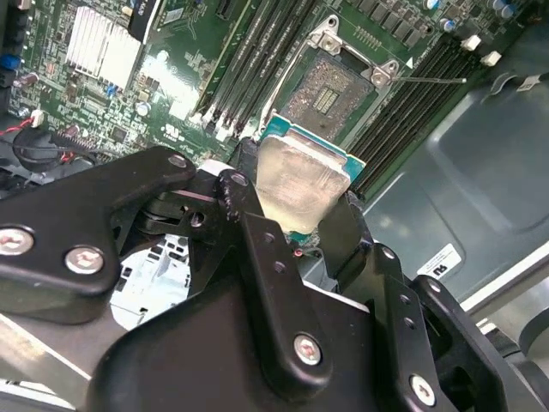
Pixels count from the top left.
The picture puts the surface at column 15, row 170 at a depth of 28.5 cm.
Looking through the camera, the cpu located at column 299, row 182 is about 14.6 cm away.
The surface at column 438, row 168 is at a depth of 25.7 cm.
The camera sees the thin silver rod located at column 433, row 81 at a depth of 25.2 cm.
Measured point to point, the cpu located at column 299, row 182 and the thin silver rod located at column 433, row 81 are 17.2 cm apart.
